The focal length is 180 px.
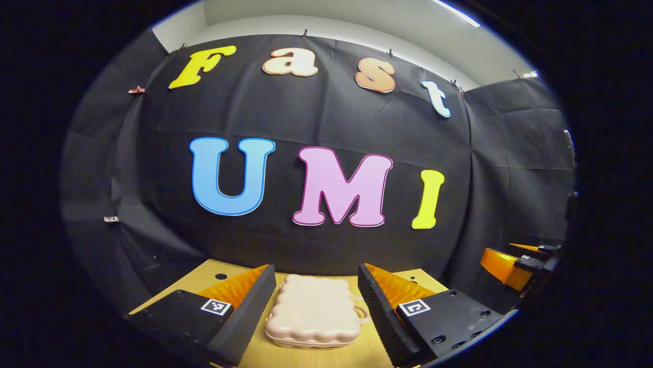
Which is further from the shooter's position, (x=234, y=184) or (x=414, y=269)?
(x=414, y=269)

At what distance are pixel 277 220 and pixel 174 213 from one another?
534mm

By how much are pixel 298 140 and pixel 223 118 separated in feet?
1.09

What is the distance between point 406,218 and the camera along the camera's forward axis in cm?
71.1

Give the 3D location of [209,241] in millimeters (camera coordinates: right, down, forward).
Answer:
(-526, 291, 626)

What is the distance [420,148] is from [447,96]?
2.047 feet

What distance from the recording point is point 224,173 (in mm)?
605

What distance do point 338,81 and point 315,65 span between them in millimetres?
153

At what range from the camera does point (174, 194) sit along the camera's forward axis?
22.95 inches

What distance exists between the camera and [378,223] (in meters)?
0.69

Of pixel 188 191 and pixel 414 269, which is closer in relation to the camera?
pixel 188 191

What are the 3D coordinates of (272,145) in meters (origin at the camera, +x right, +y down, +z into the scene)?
(-0.198, -0.163, 0.614)

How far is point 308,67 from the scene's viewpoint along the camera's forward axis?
24.62 inches

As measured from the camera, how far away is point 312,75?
61.9 cm

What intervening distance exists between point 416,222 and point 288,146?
66.6 centimetres

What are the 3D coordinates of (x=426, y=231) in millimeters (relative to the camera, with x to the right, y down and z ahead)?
(494, 261, 736)

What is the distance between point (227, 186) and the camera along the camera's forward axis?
0.61 meters

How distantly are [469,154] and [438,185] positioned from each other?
0.41 metres

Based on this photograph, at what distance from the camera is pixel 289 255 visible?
2.205 feet

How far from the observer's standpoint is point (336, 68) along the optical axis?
2.091 feet
